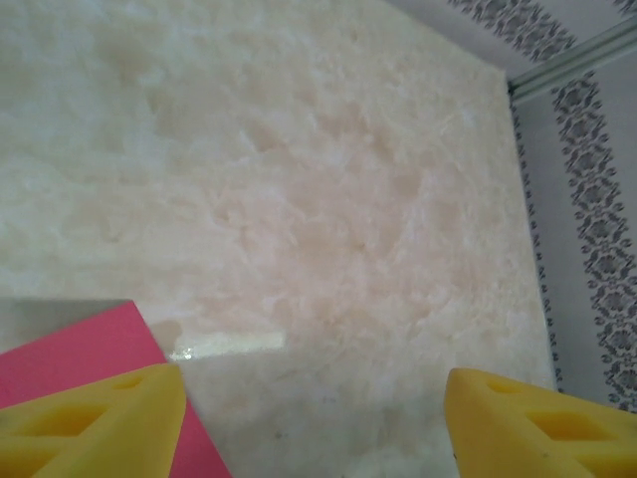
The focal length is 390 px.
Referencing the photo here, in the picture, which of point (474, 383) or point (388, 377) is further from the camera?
point (388, 377)

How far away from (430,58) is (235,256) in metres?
0.432

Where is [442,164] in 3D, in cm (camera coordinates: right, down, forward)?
(17.6, -10.5, 52.8)

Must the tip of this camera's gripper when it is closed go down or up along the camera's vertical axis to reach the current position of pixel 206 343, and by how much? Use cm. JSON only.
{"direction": "down", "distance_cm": 4.2}

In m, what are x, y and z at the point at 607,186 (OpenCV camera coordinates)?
(0.491, -0.093, 0.644)

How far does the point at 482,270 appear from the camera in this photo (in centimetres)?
53.8

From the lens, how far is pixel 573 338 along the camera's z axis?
65.8 cm

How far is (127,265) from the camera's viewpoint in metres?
0.275

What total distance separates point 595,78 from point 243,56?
63.9cm

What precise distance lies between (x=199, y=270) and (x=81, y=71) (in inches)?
6.59

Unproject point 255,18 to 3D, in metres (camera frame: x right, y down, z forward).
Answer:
(-0.056, -0.221, 0.384)

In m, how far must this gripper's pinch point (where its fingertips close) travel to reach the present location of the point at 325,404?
0.279

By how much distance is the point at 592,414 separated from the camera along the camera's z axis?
67 mm

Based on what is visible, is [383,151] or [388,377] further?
[383,151]

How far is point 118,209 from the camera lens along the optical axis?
278 mm

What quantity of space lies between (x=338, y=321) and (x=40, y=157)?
271 millimetres

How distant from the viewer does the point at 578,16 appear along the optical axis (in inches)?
24.03

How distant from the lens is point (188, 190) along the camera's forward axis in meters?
0.311

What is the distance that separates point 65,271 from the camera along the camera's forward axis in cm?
25.2

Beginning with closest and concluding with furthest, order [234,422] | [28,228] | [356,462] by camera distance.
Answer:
[28,228] → [234,422] → [356,462]

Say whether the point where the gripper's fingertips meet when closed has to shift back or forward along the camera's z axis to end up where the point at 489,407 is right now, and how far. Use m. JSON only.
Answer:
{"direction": "back", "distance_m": 0.022}

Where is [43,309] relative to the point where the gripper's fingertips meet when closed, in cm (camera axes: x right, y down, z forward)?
(-16.8, 0.7, 14.8)

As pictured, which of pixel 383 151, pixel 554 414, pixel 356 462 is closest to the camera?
pixel 554 414

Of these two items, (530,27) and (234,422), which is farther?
(530,27)

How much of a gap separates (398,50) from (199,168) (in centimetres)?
34.6

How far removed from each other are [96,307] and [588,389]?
2.413 feet

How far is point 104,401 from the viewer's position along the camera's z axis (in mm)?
71
